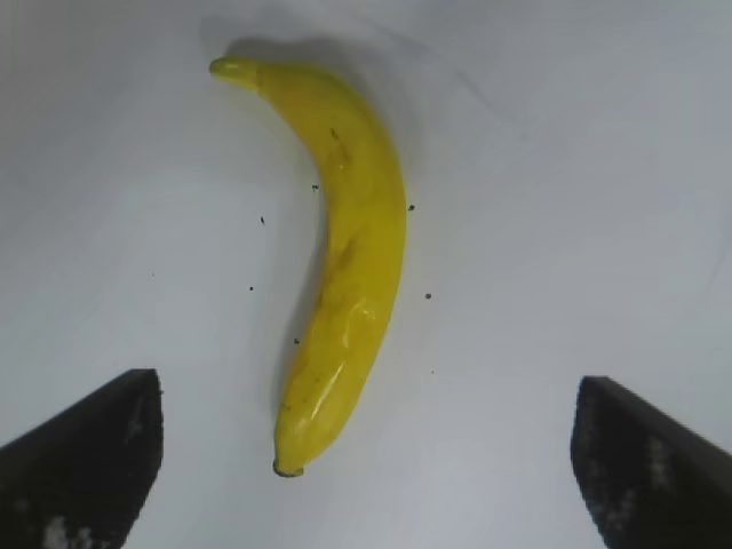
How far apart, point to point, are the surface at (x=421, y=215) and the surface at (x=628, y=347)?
0.118 meters
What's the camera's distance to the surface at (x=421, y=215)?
0.279 meters
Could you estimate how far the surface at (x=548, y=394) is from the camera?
0.281 meters
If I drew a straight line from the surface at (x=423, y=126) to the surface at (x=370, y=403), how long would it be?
0.134 meters
